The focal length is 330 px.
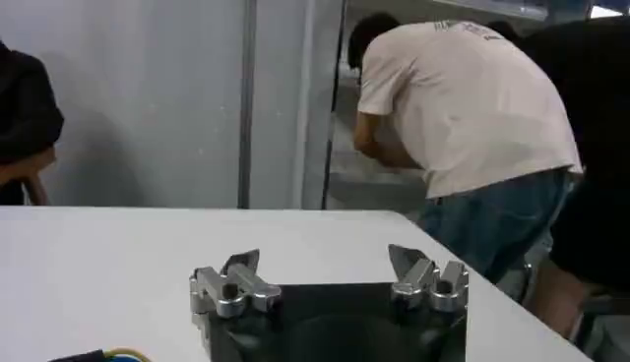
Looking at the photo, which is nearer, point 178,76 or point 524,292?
point 524,292

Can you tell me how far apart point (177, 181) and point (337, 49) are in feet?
3.867

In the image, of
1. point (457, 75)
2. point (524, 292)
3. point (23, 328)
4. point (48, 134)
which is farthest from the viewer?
point (524, 292)

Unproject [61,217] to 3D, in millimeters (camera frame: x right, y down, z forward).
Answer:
(-400, 47, 501)

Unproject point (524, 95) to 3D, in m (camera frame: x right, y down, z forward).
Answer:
(0.437, -0.194, 0.687)

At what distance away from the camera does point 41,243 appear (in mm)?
421

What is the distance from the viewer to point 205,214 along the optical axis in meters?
0.571

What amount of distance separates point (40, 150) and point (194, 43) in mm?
857

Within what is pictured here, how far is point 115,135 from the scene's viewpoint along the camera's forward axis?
5.421ft

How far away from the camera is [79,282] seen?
0.351m

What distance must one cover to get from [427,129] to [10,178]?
1.247 m

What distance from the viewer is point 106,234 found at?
0.462 m

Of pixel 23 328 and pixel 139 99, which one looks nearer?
pixel 23 328

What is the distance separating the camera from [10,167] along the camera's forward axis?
0.996 meters

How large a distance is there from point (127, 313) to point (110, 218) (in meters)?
0.260

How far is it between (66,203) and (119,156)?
37.2 cm

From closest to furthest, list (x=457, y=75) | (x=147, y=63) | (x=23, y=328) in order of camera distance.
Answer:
(x=23, y=328) → (x=457, y=75) → (x=147, y=63)

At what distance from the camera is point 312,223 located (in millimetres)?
578

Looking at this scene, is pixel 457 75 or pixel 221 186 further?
pixel 221 186

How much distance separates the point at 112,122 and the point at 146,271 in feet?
5.134

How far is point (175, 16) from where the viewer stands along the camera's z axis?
157.5 cm

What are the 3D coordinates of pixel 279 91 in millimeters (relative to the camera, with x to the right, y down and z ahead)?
(-215, -514, 1757)

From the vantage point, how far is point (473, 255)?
2.467ft
